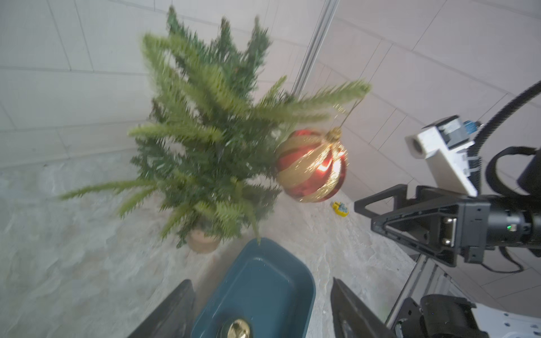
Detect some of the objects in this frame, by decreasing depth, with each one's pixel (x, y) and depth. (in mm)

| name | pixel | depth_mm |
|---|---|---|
| small yellow toy | [339, 208] | 634 |
| blue tray | [266, 286] | 407 |
| small artificial christmas tree | [211, 130] | 191 |
| red and gold ornament | [311, 165] | 178 |

